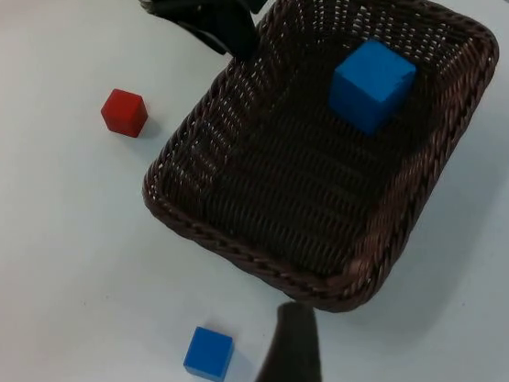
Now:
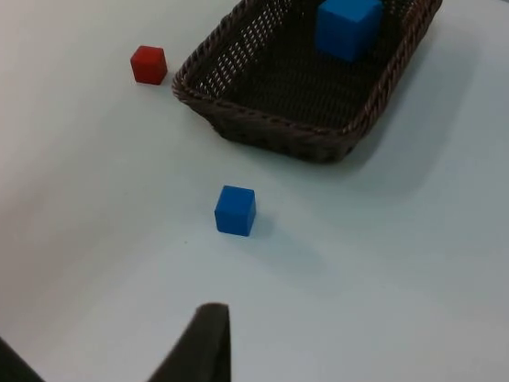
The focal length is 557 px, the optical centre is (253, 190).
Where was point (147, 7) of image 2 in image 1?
[129, 7]
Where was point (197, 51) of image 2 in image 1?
[178, 135]
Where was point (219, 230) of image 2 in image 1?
[188, 372]
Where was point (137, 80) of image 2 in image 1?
[110, 129]
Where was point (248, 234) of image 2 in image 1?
[221, 381]
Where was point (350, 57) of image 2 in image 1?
[368, 129]
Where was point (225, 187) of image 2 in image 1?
[197, 330]
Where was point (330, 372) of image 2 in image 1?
out of view
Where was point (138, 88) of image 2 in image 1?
[110, 140]
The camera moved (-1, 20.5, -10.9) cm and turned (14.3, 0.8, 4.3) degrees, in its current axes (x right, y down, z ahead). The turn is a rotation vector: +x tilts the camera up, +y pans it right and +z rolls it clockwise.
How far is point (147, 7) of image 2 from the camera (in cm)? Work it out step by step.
In image 1: (129, 7)
Lens distortion: small
With the camera's turn undone = (129, 7) rotated by (-14.3, -0.8, -4.3) degrees = (119, 161)
Shift in y = 161 - 7 = 154 px
Pixels from centre = 161 - 190 = -29 px
Depth = (focal length · move down - pixels from centre · move ahead) / shift = (557 · 20.5 - (-29) · (-10.9)) / 154 = (11418.5 - 316.1) / 154 = 11102.4 / 154 = 72.1 cm
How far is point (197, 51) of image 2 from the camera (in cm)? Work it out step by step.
In image 1: (178, 135)
Lens distortion: small
With the camera's turn undone = (178, 135) rotated by (-14.3, -0.8, -4.3) degrees = (171, 281)
Shift in y = 281 - 51 = 230 px
Pixels from centre = 281 - 190 = 91 px
Depth = (focal length · move down - pixels from centre · move ahead) / shift = (557 · 20.5 - 91 · (-10.9)) / 230 = (11418.5 - (-991.9)) / 230 = 12410.4 / 230 = 54.0 cm
